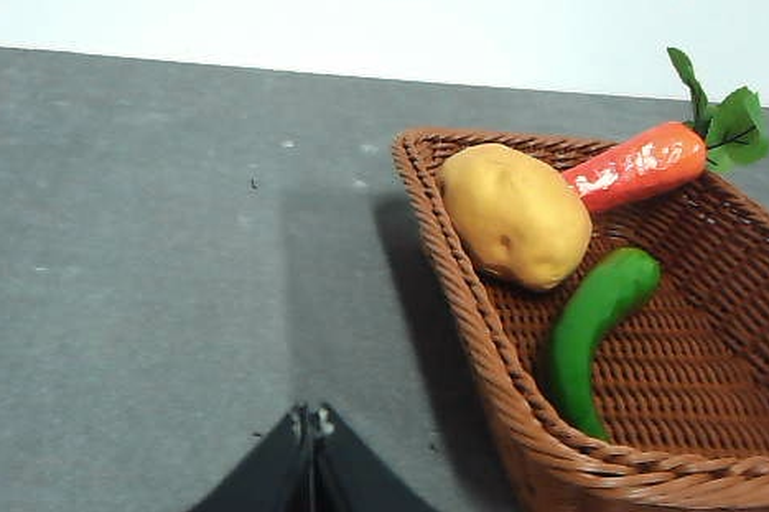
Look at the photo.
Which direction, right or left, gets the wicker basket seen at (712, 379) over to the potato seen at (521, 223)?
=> left
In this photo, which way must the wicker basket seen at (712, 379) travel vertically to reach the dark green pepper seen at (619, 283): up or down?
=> up
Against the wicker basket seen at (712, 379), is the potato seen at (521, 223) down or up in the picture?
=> up
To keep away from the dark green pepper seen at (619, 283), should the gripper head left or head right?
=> left
